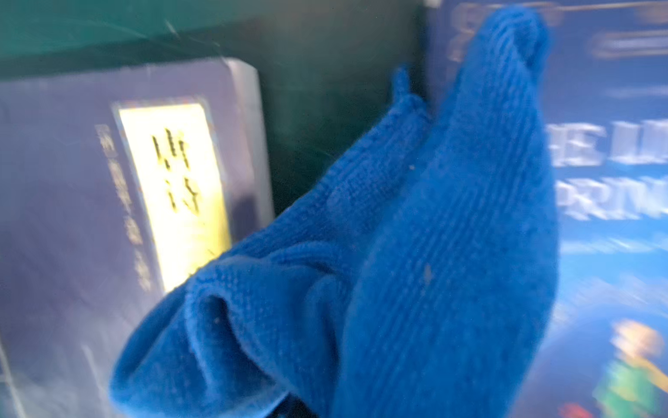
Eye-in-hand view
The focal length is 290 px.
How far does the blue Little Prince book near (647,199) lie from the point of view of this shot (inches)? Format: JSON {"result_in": 3.7}
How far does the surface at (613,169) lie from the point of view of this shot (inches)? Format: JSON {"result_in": 3.6}
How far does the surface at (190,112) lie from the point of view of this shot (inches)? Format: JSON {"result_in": 3.8}
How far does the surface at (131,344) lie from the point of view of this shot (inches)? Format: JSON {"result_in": 3.6}
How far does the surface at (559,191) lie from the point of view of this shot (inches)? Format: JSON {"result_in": 3.8}
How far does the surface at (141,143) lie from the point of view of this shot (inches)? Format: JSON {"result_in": 4.0}
